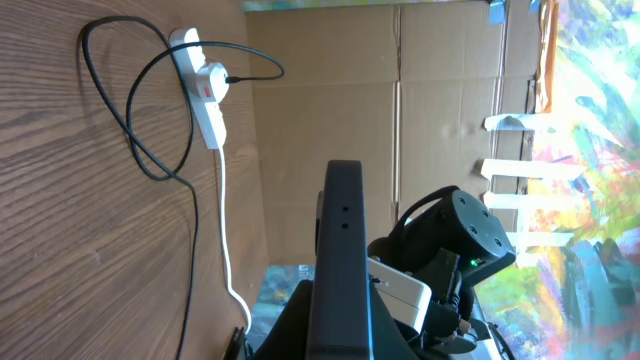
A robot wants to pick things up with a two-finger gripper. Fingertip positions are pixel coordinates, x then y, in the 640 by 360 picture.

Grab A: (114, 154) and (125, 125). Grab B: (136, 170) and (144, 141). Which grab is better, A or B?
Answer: B

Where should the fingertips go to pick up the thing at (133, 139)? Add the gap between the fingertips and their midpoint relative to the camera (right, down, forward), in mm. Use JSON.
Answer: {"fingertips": [[122, 145], [135, 127]], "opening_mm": 33, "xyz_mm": [-215, -50, 362]}

